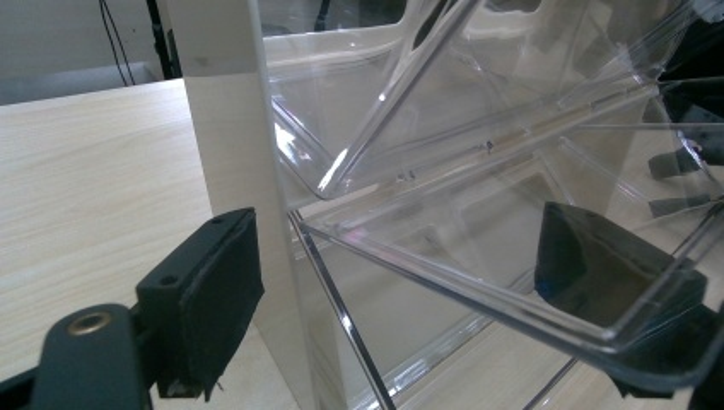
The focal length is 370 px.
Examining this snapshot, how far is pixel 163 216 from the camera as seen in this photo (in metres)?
0.27

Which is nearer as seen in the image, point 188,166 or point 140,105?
point 188,166

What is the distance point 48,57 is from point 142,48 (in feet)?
0.89

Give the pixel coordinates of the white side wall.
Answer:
(226, 128)

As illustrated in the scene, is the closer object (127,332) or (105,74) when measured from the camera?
(127,332)

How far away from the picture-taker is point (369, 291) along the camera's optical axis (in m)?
0.24

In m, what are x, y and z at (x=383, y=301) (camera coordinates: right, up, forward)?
(0.013, -0.061, 0.237)

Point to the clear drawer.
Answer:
(477,222)

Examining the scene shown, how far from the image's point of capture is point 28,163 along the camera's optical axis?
0.960 feet

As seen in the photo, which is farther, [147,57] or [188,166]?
[147,57]

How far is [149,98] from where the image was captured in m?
0.39

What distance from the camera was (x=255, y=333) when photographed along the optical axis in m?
0.21

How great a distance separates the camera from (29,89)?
1.16 metres

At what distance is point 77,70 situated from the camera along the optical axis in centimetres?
125.3

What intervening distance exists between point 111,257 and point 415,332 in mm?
199

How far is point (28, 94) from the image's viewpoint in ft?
3.74

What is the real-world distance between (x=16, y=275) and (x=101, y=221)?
0.179ft

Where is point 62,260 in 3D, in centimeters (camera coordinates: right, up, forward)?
(-18.9, -3.5, 23.1)

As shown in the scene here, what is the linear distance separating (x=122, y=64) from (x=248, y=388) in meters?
1.50
